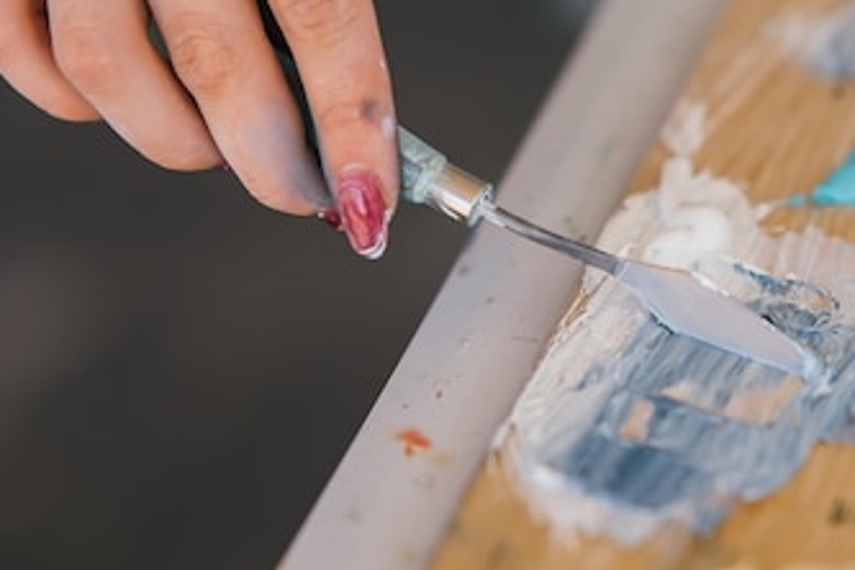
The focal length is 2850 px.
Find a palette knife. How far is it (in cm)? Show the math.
Pixel: (630, 273)
Edges: (404, 160), (815, 365)
Size in the image = sqrt((815 - 404)^2 + (365 - 160)^2) = 459 px
Physical size: about 9.1 cm
Depth = focal length * physical size / size in the image = 2850 * 9.1 / 459 = 56.5 cm
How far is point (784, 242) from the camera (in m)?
0.596
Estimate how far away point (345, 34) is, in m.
0.540
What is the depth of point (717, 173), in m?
0.621
